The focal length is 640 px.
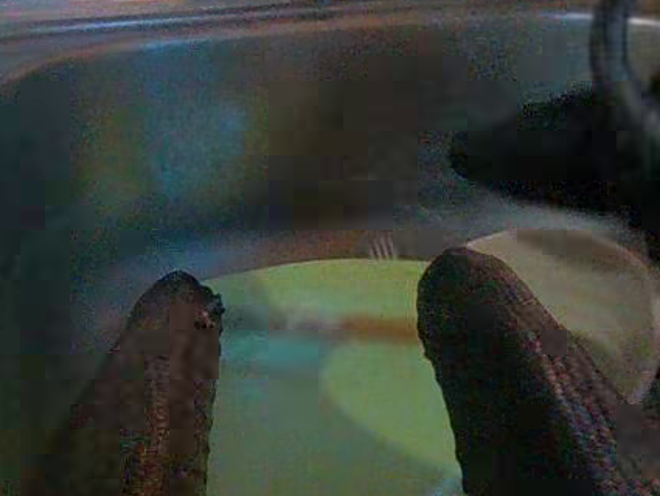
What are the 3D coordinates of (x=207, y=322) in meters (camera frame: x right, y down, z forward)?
(-0.018, 0.011, 0.089)

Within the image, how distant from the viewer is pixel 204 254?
0.428 m

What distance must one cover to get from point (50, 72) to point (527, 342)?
316mm

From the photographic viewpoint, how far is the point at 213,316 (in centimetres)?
9.3

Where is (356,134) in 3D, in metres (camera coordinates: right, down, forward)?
(0.018, -0.080, 0.453)

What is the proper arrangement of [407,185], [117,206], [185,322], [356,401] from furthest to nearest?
[407,185] > [117,206] > [356,401] > [185,322]

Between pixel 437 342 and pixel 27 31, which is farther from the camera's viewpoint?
pixel 27 31

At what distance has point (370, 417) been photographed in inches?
11.76

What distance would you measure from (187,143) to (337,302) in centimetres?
13.9

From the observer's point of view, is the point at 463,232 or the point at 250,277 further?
the point at 463,232

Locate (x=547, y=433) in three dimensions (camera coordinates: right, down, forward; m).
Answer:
(0.023, 0.020, 0.068)

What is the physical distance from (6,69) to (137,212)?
11.5 centimetres

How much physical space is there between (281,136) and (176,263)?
0.369 ft

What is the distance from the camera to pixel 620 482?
2.39 inches

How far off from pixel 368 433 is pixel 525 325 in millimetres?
223

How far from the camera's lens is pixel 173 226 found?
41.3 cm

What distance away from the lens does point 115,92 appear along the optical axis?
0.353m

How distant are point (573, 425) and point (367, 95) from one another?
39.5 centimetres

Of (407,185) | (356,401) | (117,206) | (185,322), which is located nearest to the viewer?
(185,322)

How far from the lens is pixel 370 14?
426 millimetres

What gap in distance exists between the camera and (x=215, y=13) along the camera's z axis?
1.298 ft

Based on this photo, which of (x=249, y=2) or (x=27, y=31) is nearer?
(x=27, y=31)

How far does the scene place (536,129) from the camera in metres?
0.196
